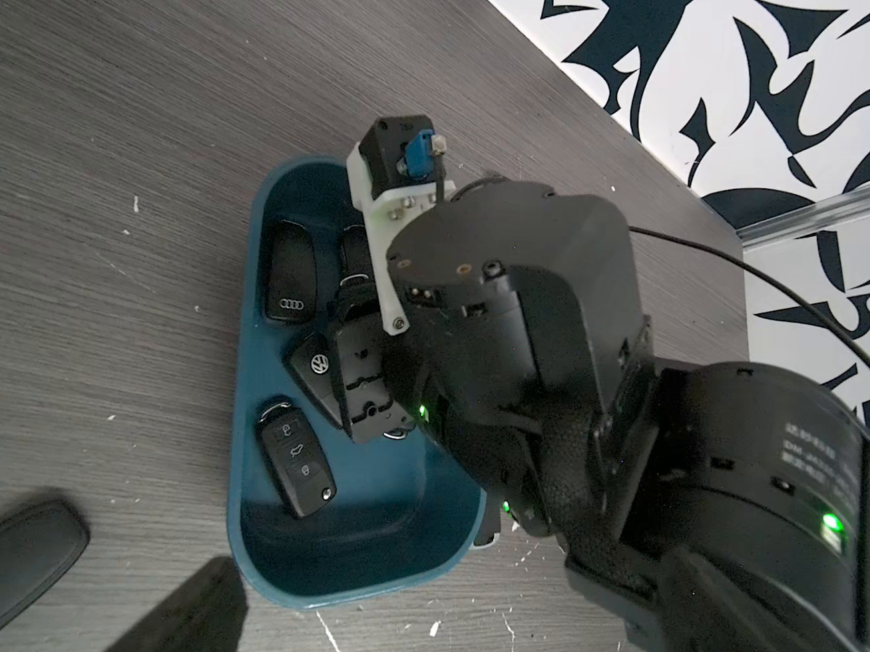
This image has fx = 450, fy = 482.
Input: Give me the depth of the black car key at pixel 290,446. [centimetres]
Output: 28.5 centimetres
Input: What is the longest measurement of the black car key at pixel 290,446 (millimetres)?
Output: 71 millimetres
